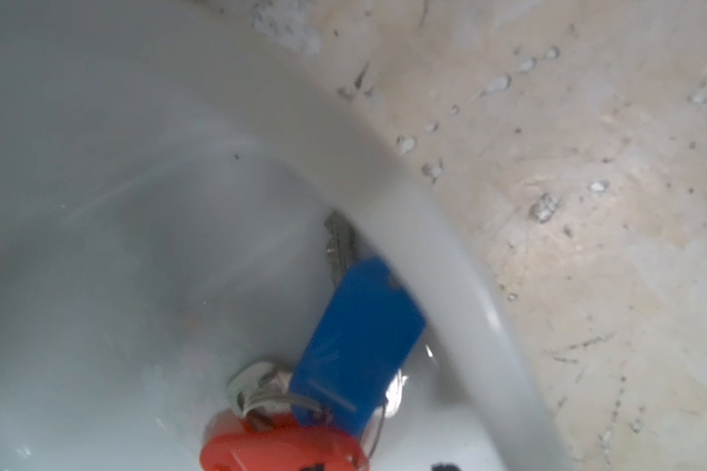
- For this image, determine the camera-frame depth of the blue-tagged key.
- 101 millimeters.
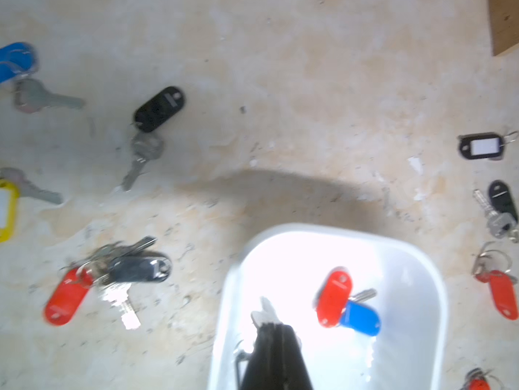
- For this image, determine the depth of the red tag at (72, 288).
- 206 millimeters.
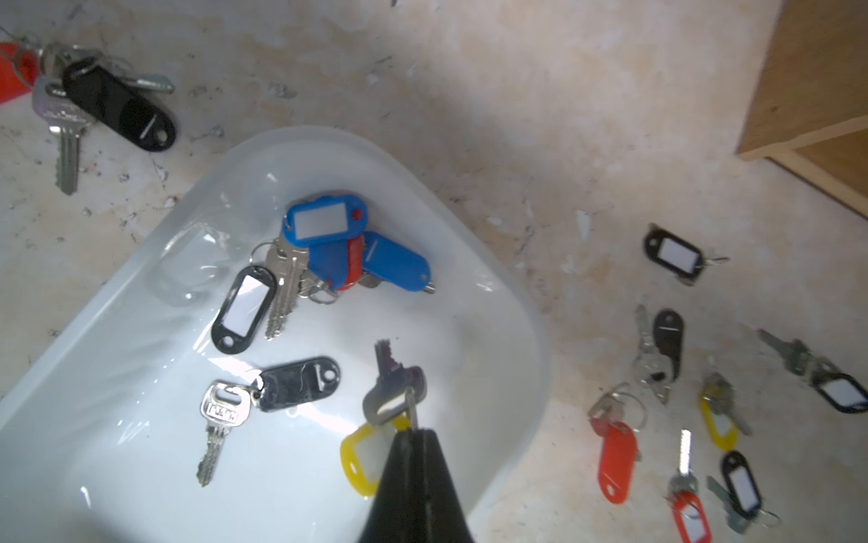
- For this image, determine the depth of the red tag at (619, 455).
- 210 millimeters.
